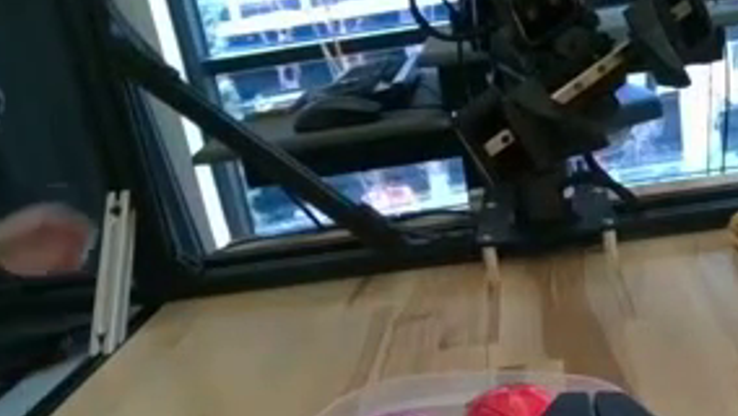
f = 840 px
Are the camera and the spot at pixel [580, 250] separated by more than 100 centimeters? Yes or no? Answer: No.
How far off is the spot at pixel [89, 188] from whoever took this picture (cm)? Answer: ~79.1 centimeters.
how far between the spot at pixel [372, 97] and the spot at pixel [89, 188]
[cm] Answer: ~47.3 centimeters.
From the camera, how far is the spot at pixel [6, 347] (cm)? Answer: ~75.2 centimeters.
What's the length of the vector from the spot at pixel [162, 282] to the spot at pixel [580, 250] (cm)? Answer: ~37.7 centimeters.
is the spot at pixel [9, 383] behind the spot at pixel [534, 380] depth-wise
Yes or no? Answer: Yes.
